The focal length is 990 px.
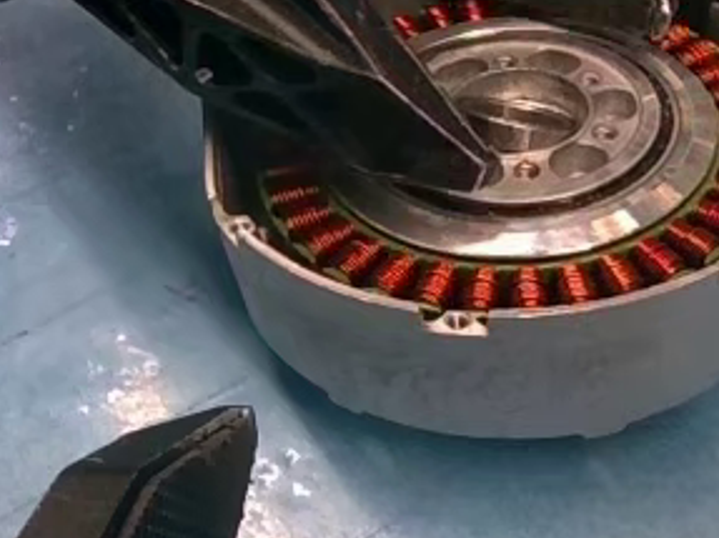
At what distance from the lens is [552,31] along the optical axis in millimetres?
165

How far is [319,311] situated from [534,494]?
1.64 inches

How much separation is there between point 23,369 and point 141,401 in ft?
0.075

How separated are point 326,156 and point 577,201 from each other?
0.037m

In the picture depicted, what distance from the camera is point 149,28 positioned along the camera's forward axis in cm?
14.6

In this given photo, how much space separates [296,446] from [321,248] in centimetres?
3.3

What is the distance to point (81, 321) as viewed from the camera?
6.88 inches

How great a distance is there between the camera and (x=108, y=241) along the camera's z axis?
187 mm

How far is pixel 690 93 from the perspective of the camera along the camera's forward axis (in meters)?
0.149

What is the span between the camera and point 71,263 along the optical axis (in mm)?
185

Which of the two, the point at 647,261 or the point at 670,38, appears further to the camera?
the point at 670,38

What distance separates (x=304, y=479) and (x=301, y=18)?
0.213 ft

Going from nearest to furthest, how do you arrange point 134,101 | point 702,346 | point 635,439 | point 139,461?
1. point 139,461
2. point 702,346
3. point 635,439
4. point 134,101

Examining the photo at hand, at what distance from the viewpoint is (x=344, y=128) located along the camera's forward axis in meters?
0.137

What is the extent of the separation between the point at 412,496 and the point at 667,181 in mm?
58

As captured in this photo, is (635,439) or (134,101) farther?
(134,101)

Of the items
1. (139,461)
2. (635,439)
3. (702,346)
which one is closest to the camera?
(139,461)

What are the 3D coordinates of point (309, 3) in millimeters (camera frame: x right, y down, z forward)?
(-6, -34, 132)

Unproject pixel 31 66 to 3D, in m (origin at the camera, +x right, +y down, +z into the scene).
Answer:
(-0.072, -0.045, 0.231)

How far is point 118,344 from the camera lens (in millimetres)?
170

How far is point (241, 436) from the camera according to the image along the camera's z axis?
9.7 centimetres

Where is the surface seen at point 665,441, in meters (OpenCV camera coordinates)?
(0.045, 0.025, 0.141)

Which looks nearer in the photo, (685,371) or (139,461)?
(139,461)
